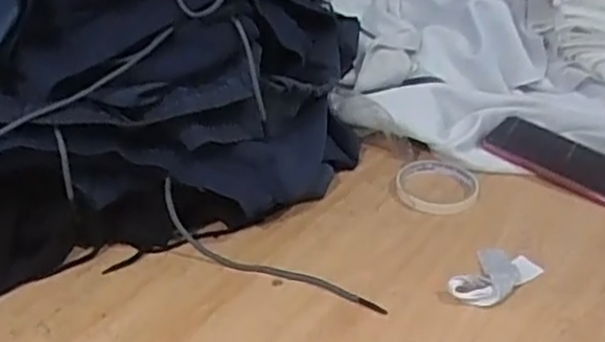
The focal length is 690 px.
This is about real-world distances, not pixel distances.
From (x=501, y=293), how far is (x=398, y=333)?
10.2 cm

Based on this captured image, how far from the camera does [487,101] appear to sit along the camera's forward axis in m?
0.856

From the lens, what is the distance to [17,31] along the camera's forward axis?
22.40 inches

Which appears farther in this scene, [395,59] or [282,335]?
[395,59]

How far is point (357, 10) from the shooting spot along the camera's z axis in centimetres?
93.0

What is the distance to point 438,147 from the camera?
2.651 ft

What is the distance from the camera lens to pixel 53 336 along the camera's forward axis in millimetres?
576

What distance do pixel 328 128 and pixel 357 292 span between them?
23.1 cm

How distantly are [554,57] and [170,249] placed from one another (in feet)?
1.991

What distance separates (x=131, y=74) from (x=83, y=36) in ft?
0.191

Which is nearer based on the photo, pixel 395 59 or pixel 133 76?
pixel 133 76

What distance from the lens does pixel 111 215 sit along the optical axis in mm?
647

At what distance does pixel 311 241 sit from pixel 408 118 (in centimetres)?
20.4

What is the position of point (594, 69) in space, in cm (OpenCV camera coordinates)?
(38.8, -13.6, 92.7)

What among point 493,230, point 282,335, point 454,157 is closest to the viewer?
point 282,335

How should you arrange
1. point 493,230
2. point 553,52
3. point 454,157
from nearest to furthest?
point 493,230 < point 454,157 < point 553,52

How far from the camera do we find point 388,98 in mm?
816

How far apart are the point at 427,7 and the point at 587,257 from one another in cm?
41.6

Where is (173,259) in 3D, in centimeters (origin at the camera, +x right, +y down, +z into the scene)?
(-12.6, 8.7, 66.8)

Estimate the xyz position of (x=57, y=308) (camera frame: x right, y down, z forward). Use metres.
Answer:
(-0.216, 0.121, 0.603)

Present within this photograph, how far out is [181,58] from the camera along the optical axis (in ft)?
2.090

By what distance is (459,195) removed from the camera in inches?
30.36

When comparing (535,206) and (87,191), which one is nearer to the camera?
(87,191)
